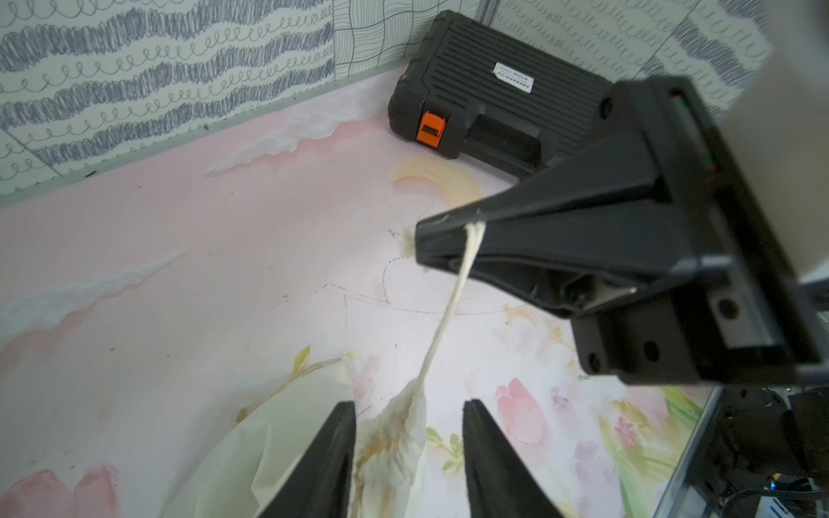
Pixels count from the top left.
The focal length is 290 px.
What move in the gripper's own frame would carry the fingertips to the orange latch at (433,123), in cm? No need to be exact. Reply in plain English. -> Head 4 cm to the right, 5 cm up and 42 cm forward.
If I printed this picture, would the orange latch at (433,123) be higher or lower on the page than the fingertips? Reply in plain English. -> In the picture, the orange latch at (433,123) appears higher than the fingertips.
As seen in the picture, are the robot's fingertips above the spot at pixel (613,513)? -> Yes.
